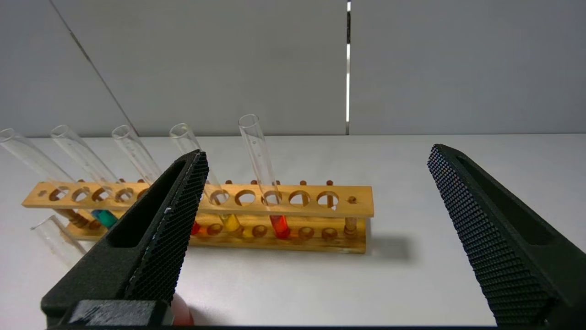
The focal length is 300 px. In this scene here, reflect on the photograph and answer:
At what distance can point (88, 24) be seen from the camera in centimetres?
41.8

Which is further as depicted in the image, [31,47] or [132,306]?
[31,47]

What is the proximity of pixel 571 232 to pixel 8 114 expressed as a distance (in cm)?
92.6

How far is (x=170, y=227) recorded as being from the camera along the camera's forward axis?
0.286ft

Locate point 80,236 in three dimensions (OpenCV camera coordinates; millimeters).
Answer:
(-294, 93, 405)

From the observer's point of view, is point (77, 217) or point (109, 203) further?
point (77, 217)

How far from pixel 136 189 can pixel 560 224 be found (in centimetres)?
50.2

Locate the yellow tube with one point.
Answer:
(231, 222)

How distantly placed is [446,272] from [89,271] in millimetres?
350

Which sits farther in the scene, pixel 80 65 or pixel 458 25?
pixel 80 65

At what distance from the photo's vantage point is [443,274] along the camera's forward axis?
0.328 metres

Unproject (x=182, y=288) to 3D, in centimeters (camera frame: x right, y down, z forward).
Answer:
(-13.3, 14.1, 34.9)

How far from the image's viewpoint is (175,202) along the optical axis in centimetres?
9.2

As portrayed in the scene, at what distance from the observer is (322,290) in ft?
1.084

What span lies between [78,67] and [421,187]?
0.560 metres

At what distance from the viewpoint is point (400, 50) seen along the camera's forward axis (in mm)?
387

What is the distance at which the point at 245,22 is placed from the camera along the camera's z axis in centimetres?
38.7

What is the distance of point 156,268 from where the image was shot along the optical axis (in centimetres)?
8.0
